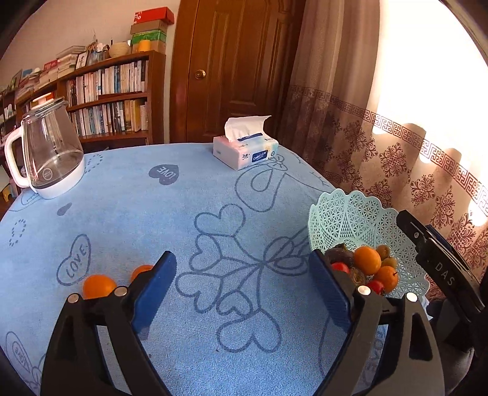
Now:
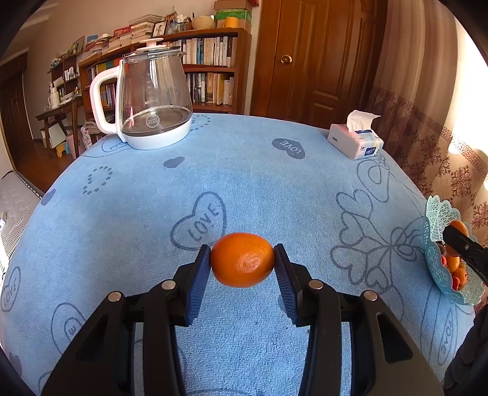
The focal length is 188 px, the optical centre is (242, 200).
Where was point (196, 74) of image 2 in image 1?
[114, 104]
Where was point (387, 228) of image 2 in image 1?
[262, 241]
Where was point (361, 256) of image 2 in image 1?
[214, 280]
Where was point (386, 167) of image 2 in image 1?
[282, 169]
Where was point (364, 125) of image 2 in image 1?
[252, 129]
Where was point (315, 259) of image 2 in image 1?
hidden
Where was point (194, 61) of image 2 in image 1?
[112, 91]
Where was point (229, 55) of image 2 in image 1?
[143, 79]
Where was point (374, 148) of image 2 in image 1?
[264, 152]
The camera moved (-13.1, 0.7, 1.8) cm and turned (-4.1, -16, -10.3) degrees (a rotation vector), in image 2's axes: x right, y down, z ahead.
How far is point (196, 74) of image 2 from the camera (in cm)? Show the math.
Same point in image 1: (114, 104)
Lens distortion: too large to triangulate
Depth ≈ 99.8 cm
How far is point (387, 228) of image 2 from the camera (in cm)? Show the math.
Same point in image 1: (262, 241)
Lens distortion: too large to triangulate
Depth ≈ 21.5 cm
